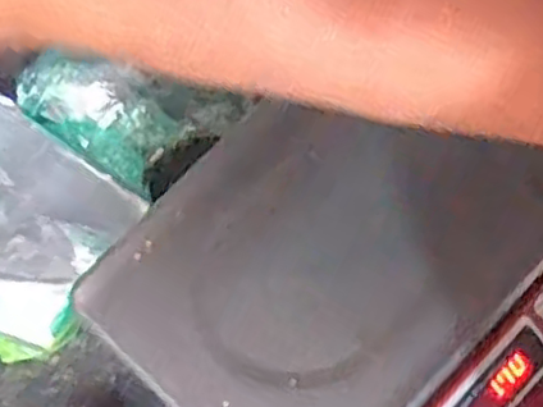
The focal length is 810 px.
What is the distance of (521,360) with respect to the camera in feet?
1.791

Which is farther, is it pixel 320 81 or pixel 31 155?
pixel 31 155

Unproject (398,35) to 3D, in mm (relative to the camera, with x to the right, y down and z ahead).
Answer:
(46, -60, 297)

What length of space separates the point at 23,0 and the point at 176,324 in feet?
1.021

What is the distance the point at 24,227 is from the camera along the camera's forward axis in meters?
0.668

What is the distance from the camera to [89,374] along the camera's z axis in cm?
64.6

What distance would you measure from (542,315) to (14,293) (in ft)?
1.315

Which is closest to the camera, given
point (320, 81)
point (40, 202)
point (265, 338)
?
point (320, 81)

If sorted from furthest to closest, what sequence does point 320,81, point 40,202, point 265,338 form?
1. point 40,202
2. point 265,338
3. point 320,81

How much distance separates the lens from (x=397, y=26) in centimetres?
29.8

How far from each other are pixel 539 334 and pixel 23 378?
406 millimetres

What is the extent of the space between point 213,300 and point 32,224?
205mm

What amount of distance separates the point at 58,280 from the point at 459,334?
315 mm

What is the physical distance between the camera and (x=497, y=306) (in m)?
0.529

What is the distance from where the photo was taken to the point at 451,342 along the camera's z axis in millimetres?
522

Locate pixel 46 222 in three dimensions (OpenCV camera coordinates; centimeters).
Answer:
(-18.3, 1.6, 67.2)

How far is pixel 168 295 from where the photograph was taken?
54.6cm

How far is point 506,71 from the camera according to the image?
1.004 ft

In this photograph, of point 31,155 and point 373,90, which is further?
point 31,155

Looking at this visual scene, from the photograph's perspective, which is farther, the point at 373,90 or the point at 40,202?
the point at 40,202

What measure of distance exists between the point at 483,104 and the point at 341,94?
2.18 inches

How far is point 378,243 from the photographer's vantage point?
0.532 meters

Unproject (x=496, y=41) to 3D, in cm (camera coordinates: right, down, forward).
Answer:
(8.2, -5.9, 30.1)
